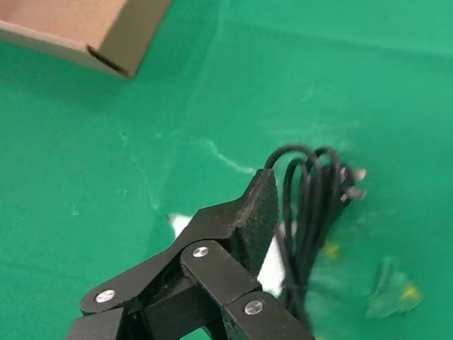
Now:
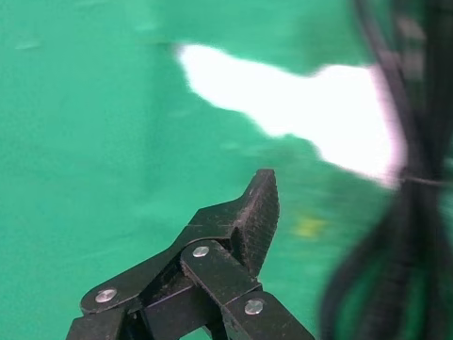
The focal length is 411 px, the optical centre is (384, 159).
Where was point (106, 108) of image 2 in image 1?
[119, 249]
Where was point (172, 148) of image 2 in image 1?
hidden
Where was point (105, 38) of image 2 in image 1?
[127, 210]
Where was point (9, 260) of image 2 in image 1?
out of view
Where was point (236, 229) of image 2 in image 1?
on the gripper
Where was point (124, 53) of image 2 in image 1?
[137, 218]
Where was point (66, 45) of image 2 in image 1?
[102, 213]
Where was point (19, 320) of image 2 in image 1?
out of view
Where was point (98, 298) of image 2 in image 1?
on the gripper
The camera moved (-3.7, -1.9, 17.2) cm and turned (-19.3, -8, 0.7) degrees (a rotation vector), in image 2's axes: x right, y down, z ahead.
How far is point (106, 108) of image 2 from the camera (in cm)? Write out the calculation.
Same point in image 1: (119, 249)
Lens distortion: small
Corrected for the turn = (119, 249) rotated by (19.3, 8, -0.7) degrees = (198, 110)
Disparity in x = 198 − 106 = 92 px
Pixels from centre = 198 − 384 = -186 px
Depth = (focal length × move right − pixels from centre × move ahead) / disparity = (411 × (-3.7) − (-186) × 17.2) / 92 = (-1520.7 − (-3199.2)) / 92 = 1678.5 / 92 = 18.2 cm
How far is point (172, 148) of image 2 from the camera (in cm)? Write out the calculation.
Same point in image 1: hidden, so can't triangulate
Estimated depth ≈ 17.9 cm
